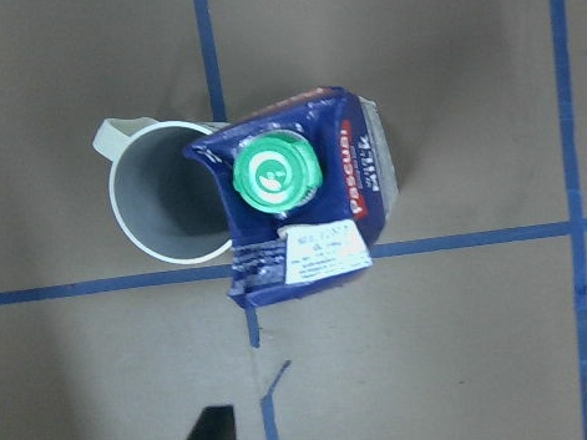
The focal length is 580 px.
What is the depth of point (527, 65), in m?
0.40
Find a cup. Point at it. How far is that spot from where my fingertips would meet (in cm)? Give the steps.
Where the fingertips would meet: pixel (409, 418), depth ~ 16.0 cm
Cup: pixel (165, 193), depth ~ 38.4 cm
Forward = object depth - fingertip depth = 38.4 - 16.0 = 22.4 cm
Right of the fingertips ~ -14.7 cm
Down from the fingertips ~ -6.5 cm
Total distance = sqrt(forward**2 + right**2 + down**2) = sqrt(22.4**2 + (-14.7)**2 + (-6.5)**2) = 27.6 cm
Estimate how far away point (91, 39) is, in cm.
41.1
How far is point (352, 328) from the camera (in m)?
0.43
